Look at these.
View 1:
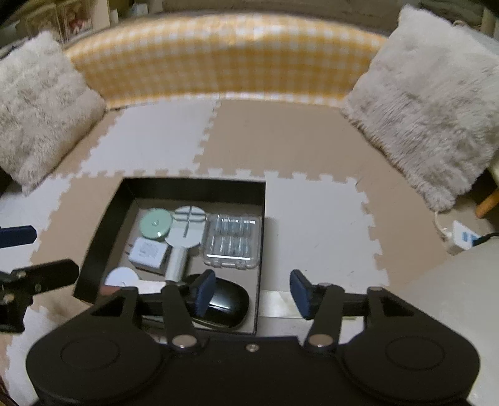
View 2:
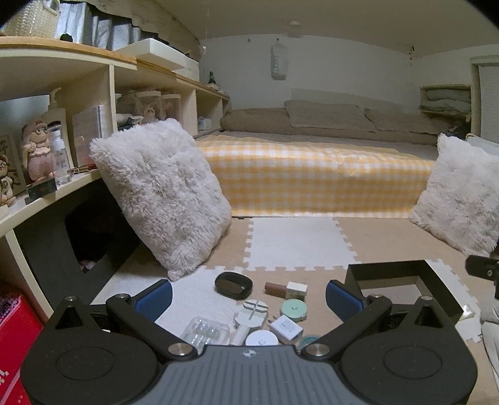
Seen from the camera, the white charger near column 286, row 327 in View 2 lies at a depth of 36 centimetres.
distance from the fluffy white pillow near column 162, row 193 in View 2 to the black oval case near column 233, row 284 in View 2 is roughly 24 centimetres
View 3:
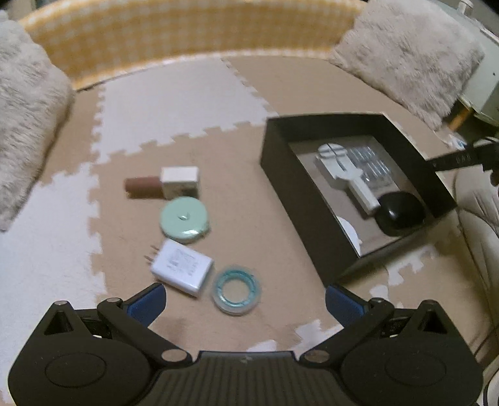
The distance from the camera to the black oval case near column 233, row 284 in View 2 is 46 centimetres.
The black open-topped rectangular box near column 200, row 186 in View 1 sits 29 centimetres from the camera.
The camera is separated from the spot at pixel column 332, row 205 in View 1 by 35 centimetres.
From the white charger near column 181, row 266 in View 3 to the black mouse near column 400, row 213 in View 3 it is 25 centimetres.
